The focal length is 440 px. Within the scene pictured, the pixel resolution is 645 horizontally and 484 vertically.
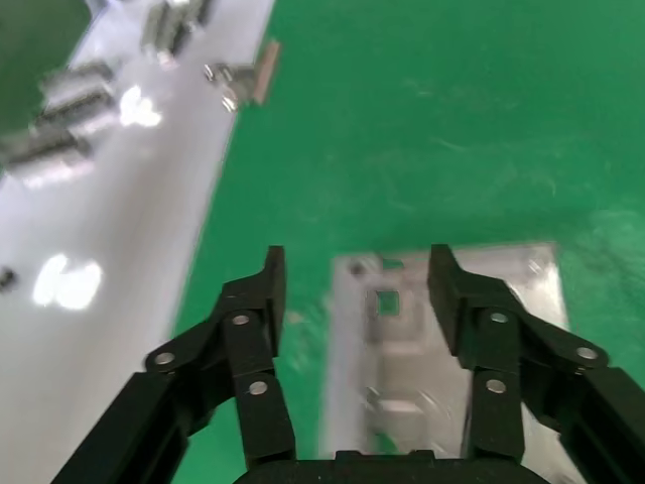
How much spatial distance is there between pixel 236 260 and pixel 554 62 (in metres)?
0.254

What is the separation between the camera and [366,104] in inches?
12.93

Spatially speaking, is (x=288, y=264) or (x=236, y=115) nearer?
(x=288, y=264)

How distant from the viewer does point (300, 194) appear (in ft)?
1.012

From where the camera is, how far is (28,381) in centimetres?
39.6

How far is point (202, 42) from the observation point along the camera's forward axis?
25.13 inches

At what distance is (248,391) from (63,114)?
66.0 centimetres

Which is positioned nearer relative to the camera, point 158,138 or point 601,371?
point 601,371

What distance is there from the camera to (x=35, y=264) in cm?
47.6

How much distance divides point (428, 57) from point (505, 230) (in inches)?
6.18

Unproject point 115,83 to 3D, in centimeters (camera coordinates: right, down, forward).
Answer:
(-30.5, -23.4, 64.8)

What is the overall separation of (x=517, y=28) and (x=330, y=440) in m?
0.305

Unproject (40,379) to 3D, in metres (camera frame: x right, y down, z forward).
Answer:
(-0.255, 0.124, 0.394)

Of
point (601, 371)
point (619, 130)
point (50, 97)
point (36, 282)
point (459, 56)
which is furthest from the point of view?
point (50, 97)

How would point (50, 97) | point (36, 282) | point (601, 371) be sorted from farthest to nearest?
point (50, 97), point (36, 282), point (601, 371)

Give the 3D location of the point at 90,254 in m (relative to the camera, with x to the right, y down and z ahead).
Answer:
(-0.244, 0.013, 0.462)

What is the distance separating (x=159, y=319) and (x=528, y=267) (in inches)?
12.12

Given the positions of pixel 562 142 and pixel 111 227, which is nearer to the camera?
pixel 562 142

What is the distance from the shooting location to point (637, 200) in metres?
0.234

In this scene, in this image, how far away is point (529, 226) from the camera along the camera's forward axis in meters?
0.246

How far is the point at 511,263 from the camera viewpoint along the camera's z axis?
237 millimetres

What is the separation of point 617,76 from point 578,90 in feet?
0.078

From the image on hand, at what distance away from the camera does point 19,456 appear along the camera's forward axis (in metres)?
0.359
